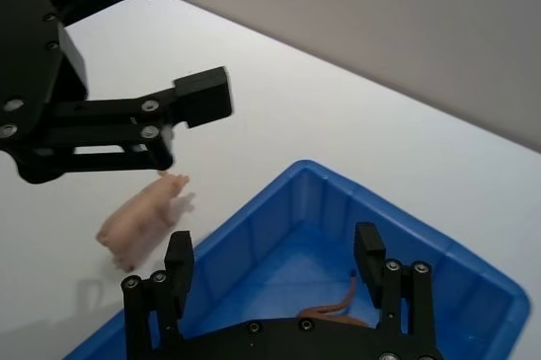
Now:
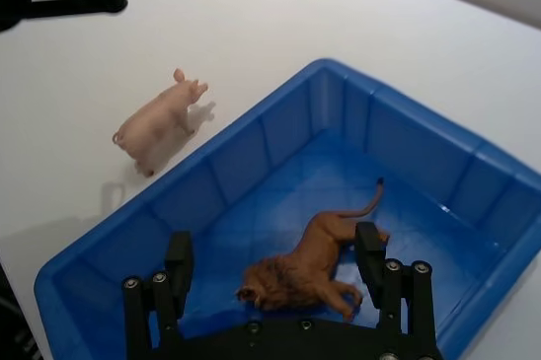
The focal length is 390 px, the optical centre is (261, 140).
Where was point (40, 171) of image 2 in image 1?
[8, 267]
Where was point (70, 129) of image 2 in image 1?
[42, 220]
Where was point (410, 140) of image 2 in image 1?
[386, 238]
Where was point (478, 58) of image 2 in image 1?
[433, 154]
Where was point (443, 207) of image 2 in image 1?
hidden
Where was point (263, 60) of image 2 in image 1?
[239, 151]
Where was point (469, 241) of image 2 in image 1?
[444, 333]
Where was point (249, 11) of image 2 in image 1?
hidden
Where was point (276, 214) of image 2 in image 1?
[262, 311]
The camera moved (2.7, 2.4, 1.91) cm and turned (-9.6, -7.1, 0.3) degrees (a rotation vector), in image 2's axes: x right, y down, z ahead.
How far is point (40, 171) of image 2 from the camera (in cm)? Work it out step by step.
Match in image 1: (8, 267)
Lens distortion: small
Corrected for the turn = (8, 267) rotated by (9.6, 7.1, -0.3) degrees = (80, 193)
Disparity in x = 80 - 40 = 40 px
Pixels from centre = 80 - 261 = -181 px
Depth = (focal length * move right - pixels from centre * move ahead) / disparity = (390 * 2.7 - (-181) * 1.91) / 40 = (1053 - (-345.71)) / 40 = 1398.71 / 40 = 35.0 cm
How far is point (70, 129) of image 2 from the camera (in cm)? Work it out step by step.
Match in image 1: (42, 220)
Lens distortion: small
Corrected for the turn = (42, 220) rotated by (9.6, 7.1, -0.3) degrees = (105, 152)
Disparity in x = 105 - 70 = 35 px
Pixels from centre = 105 - 261 = -156 px
Depth = (focal length * move right - pixels from centre * move ahead) / disparity = (390 * 2.7 - (-156) * 1.91) / 35 = (1053 - (-297.96)) / 35 = 1350.96 / 35 = 38.6 cm
